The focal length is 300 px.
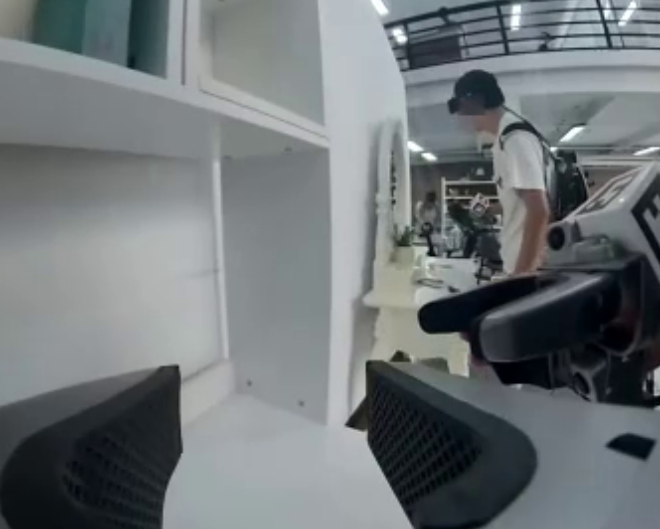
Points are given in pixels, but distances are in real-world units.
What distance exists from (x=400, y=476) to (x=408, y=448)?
0.010m

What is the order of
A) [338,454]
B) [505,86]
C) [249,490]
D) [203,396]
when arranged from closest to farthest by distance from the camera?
[249,490]
[338,454]
[203,396]
[505,86]

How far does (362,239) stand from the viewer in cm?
131.6

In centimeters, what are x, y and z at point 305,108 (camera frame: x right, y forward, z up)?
(-3.4, 43.6, 24.8)

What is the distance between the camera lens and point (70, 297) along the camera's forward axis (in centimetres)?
34.3

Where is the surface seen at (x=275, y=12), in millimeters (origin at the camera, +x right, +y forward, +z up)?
(-81, 411, 440)

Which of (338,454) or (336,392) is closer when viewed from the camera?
(338,454)

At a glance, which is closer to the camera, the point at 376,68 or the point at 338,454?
the point at 338,454

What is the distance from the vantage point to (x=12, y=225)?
257 millimetres

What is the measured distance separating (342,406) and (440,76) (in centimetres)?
409.5

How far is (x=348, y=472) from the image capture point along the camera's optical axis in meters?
0.464

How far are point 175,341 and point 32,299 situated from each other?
276 millimetres

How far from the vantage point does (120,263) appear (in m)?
0.411

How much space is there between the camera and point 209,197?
0.567 meters

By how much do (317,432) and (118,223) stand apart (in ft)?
1.693

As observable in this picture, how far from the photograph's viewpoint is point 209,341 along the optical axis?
0.612 meters

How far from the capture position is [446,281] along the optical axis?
1.512 meters

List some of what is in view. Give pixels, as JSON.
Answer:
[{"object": "person", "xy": [515, 183]}]
